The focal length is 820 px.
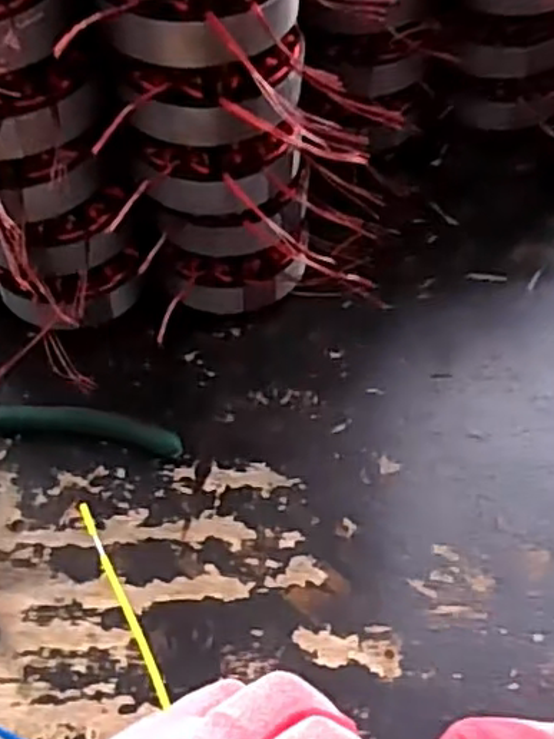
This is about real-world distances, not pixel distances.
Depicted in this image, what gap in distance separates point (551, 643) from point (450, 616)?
0.043 m

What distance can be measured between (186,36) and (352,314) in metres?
0.179

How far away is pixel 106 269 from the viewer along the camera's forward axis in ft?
1.447

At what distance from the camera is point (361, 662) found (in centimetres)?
35.1

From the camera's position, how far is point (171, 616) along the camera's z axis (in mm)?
362

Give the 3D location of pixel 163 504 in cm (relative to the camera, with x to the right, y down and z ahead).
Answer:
(-5.5, 6.6, 39.7)

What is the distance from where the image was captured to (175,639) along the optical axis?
1.166 feet

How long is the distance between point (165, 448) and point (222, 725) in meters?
0.177

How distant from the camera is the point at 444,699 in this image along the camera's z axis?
34.3cm

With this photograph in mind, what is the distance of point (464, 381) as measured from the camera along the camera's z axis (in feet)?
1.453

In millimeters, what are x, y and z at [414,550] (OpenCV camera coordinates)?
(64, 85, 385)

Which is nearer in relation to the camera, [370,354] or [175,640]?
[175,640]

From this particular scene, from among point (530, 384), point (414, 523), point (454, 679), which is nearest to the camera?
point (454, 679)

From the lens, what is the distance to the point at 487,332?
462 mm

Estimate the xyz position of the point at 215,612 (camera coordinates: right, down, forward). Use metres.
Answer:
(-0.028, 0.109, 0.365)

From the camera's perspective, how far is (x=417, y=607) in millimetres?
367

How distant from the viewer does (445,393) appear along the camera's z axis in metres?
0.439

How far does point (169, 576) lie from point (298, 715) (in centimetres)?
12.6

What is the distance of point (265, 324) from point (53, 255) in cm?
12.3

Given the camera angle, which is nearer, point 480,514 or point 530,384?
point 480,514

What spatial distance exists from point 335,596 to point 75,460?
146 millimetres

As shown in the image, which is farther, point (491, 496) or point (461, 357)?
point (461, 357)

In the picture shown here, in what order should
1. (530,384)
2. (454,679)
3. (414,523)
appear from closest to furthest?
1. (454,679)
2. (414,523)
3. (530,384)
